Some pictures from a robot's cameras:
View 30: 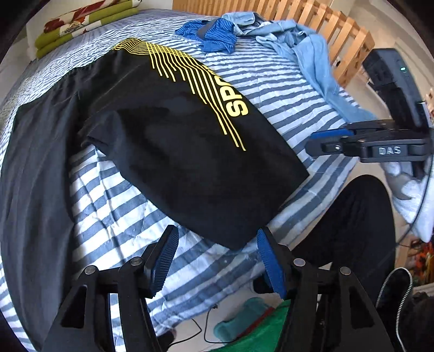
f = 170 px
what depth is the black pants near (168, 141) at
19.1 centimeters

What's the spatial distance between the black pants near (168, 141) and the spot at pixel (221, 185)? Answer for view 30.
8.5 centimeters

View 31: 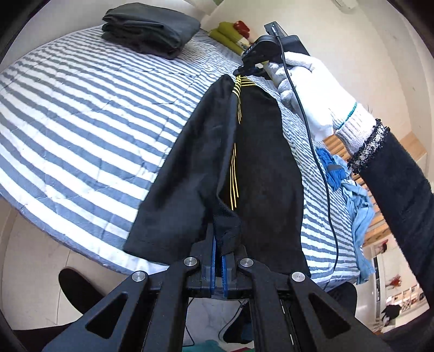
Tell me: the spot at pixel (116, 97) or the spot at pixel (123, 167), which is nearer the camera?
The spot at pixel (123, 167)

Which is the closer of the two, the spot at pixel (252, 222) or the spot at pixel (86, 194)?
The spot at pixel (86, 194)

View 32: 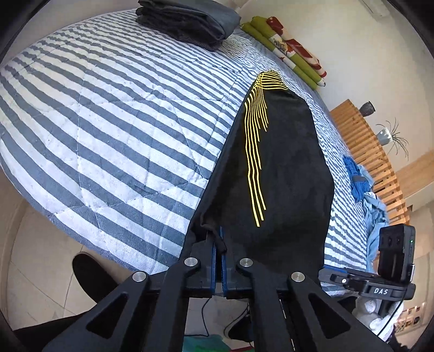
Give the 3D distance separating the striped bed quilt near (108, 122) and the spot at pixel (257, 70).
52.7 centimeters

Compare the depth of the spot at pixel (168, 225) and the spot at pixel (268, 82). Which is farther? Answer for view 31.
The spot at pixel (268, 82)

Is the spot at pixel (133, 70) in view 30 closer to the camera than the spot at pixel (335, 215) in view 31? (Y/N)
Y

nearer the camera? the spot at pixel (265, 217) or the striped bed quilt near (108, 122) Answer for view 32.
The striped bed quilt near (108, 122)

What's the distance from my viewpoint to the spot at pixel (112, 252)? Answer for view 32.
9.8 centimeters

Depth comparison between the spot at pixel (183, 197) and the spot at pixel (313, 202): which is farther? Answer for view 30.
The spot at pixel (313, 202)

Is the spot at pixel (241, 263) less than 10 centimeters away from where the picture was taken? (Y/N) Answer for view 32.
Y

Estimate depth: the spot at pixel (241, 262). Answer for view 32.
7.6 centimeters

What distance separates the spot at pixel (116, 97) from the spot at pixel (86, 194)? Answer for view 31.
16.7 centimeters

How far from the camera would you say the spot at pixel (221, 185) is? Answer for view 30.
17.8 centimeters

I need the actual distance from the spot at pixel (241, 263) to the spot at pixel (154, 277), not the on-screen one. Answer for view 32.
4.4 centimeters

